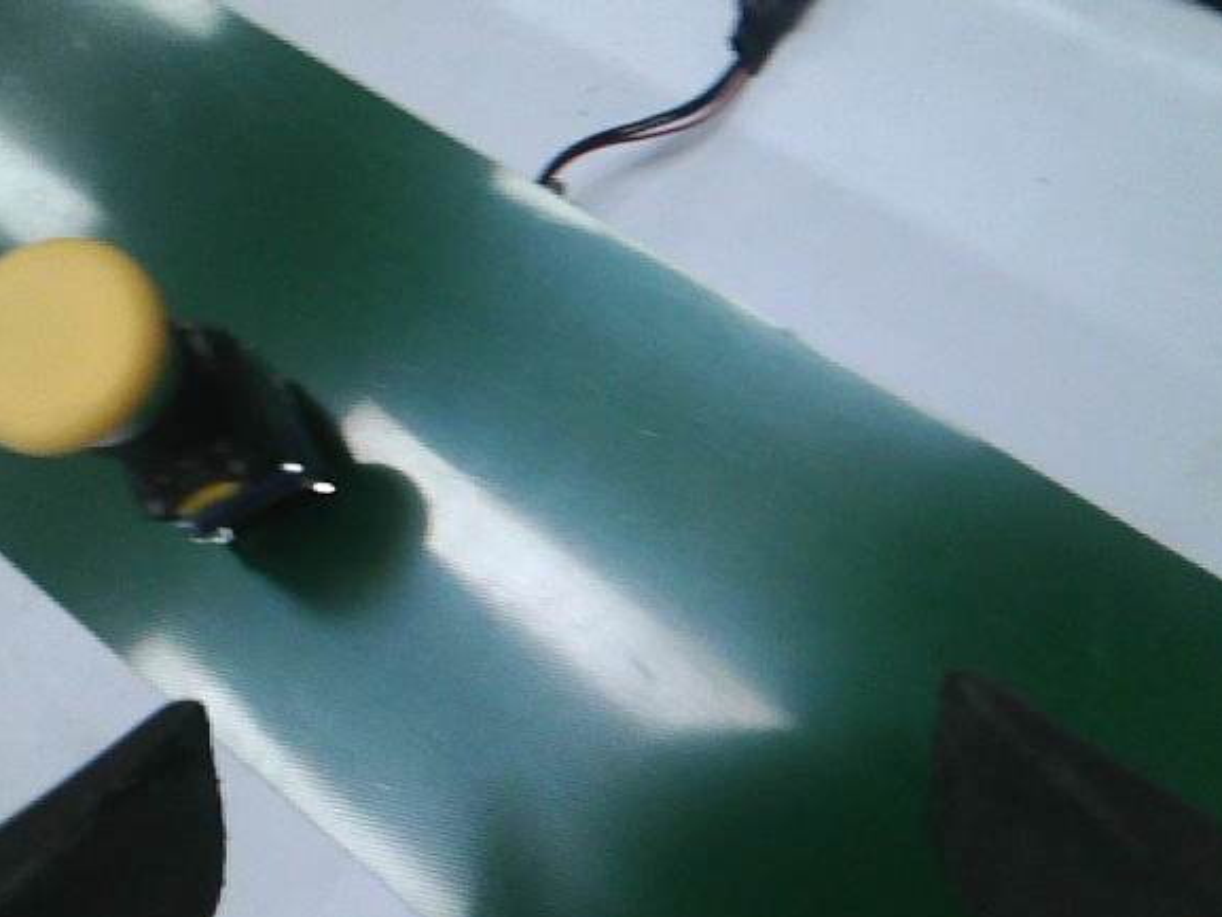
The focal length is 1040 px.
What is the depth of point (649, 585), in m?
0.22
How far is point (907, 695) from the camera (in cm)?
20.6
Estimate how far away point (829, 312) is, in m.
0.30
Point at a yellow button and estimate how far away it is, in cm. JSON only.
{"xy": [56, 337], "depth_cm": 14.8}
